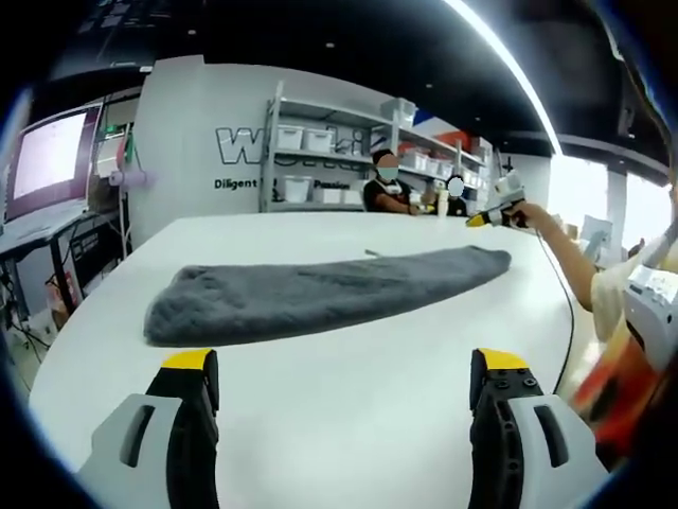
Going by depth from the camera, is the long grey quilted towel at column 318, row 297 the nearer one relative to the surface at column 203, row 210? Format: JSON

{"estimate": true}

Tell me the distance between the surface at column 186, row 226 and the long grey quilted towel at column 318, row 297. Measure in centimeters. Format: JSON

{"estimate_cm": 72.7}

Say which is nearer to the lens: the surface at column 248, row 367 or the surface at column 453, row 330. Format: JSON

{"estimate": "surface at column 248, row 367"}

